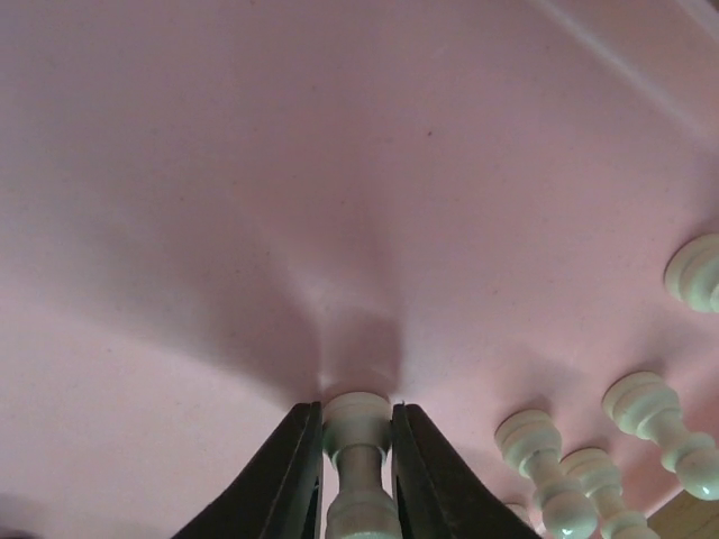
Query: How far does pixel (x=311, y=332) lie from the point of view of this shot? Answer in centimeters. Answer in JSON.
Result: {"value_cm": 8.8}
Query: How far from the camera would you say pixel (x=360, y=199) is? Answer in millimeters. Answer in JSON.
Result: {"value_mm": 76}
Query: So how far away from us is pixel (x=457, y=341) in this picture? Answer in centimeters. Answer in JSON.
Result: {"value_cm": 9.6}
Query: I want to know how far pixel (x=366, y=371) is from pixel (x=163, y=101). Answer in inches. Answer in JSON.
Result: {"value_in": 2.5}
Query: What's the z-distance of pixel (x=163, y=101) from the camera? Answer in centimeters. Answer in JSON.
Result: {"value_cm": 6.4}
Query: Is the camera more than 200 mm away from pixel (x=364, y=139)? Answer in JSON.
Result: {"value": false}
